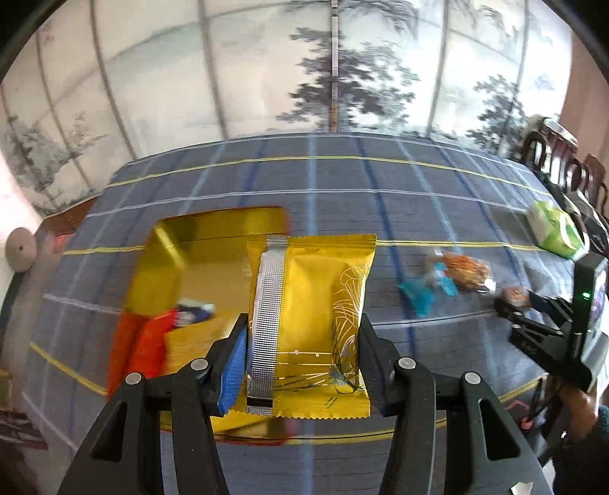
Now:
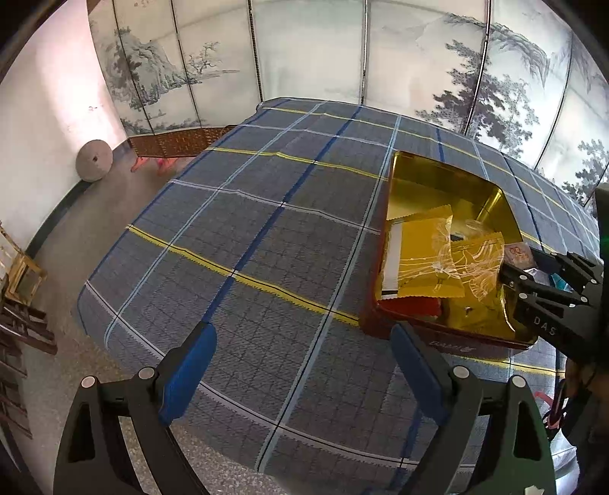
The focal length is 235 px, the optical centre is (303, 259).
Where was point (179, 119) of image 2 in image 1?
[75, 193]
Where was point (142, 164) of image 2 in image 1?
[61, 242]
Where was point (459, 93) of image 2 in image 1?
[317, 81]
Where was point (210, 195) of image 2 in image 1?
[62, 308]
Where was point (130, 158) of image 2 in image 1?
[50, 239]
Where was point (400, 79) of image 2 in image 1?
[251, 90]
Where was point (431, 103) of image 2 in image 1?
[288, 103]
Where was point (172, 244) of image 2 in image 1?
[50, 356]
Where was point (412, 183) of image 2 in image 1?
[191, 243]
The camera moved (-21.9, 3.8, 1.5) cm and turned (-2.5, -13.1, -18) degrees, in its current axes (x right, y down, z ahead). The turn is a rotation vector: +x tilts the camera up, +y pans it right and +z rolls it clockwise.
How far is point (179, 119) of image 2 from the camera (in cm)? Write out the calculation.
Same point in image 1: (75, 193)
Lens distortion: too large to triangulate
Estimated depth ≈ 117.6 cm
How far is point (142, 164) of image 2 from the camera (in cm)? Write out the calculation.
Same point in image 1: (61, 242)
Lens distortion: too large to triangulate
Estimated depth ≈ 165.8 cm
